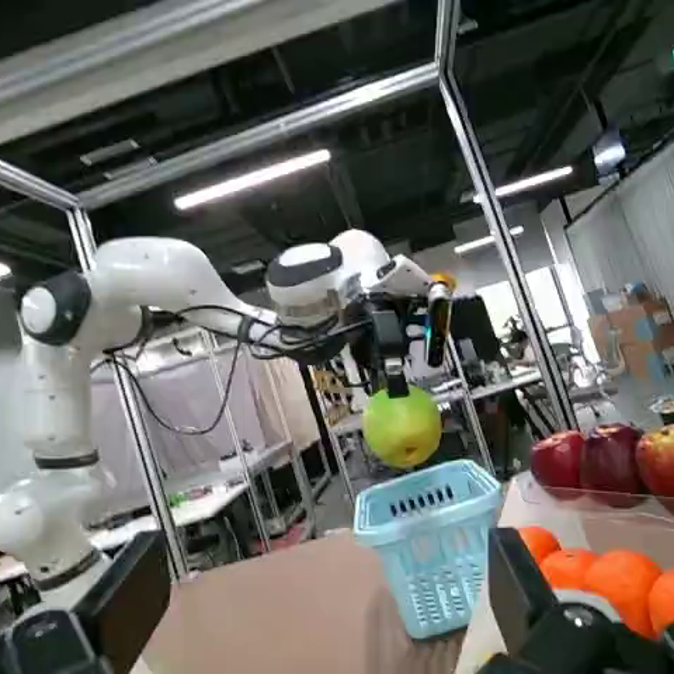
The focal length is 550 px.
Question: Give me the depth of the apple located at (555, 459). Report lengths in meters. Roughly is fine. Digits only.
Answer: 0.63

Question: I want to know how far the basket located at (427, 520) is from the camera. Report lengths in meters. Roughly is fine. Digits only.
Answer: 0.77

Question: Any idea how wide the apple located at (555, 459) is? Report lengths in meters. Roughly is fine. Digits only.
Answer: 0.06

